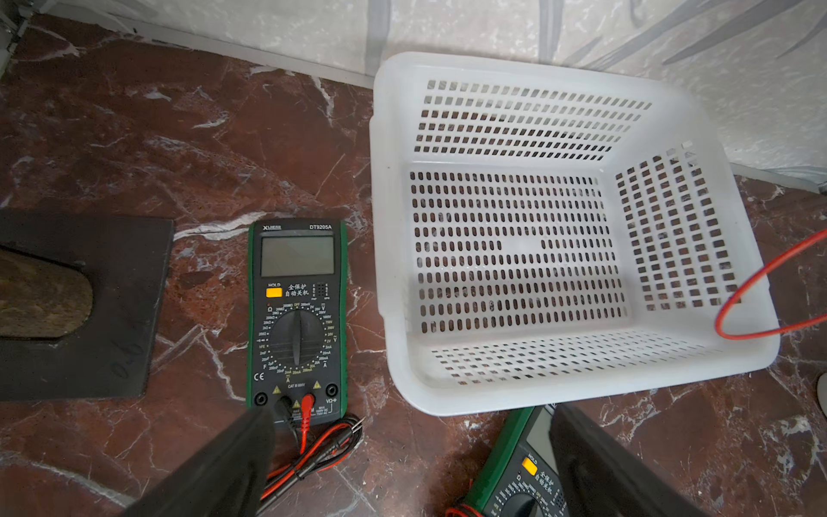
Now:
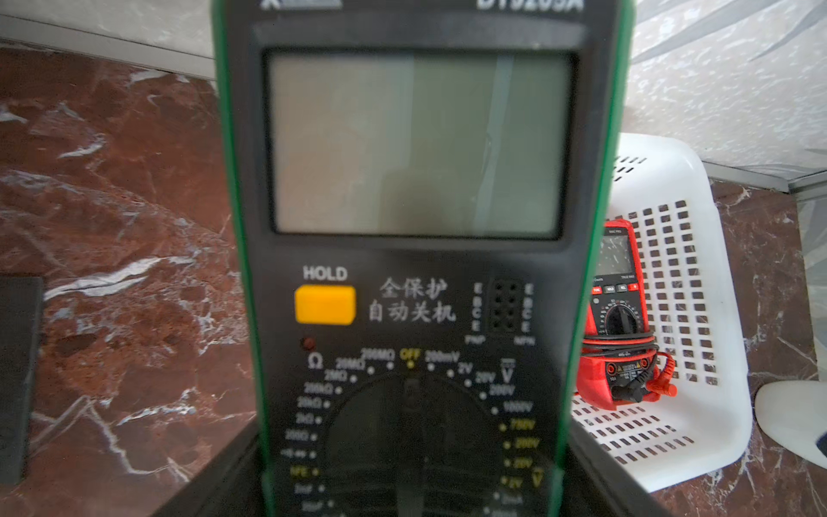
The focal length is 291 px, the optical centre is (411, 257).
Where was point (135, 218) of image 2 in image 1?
[248, 178]
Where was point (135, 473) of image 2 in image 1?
[237, 399]
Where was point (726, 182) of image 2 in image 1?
[758, 181]
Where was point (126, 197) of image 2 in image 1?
[242, 161]
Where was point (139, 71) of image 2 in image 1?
[257, 66]
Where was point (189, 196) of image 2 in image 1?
[292, 163]
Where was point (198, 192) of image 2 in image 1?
[299, 161]
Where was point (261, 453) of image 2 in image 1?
on the gripper
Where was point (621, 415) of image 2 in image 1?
hidden
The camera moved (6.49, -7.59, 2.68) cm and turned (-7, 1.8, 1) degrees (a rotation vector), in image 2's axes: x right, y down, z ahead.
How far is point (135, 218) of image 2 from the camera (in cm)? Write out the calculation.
Same point in image 1: (248, 178)
Lens distortion: small
With the camera's turn undone = (248, 178) rotated by (7, -1.8, -1) degrees = (227, 140)
Parallax in x = 227 - 135 = 92 px
Pixels from centre = 227 - 411 = -184 px
Depth = (focal length * move right - pixels from centre * move ahead) / parallax = (291 * 6.49 - (-184) * 2.68) / 92 = (1888.59 - (-493.12)) / 92 = 2381.71 / 92 = 25.9 cm
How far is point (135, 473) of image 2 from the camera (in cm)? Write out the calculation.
Same point in image 1: (237, 399)
Lens distortion: small, but non-square pixels can throw off triangulation
Depth by eye ≈ 23.4 cm
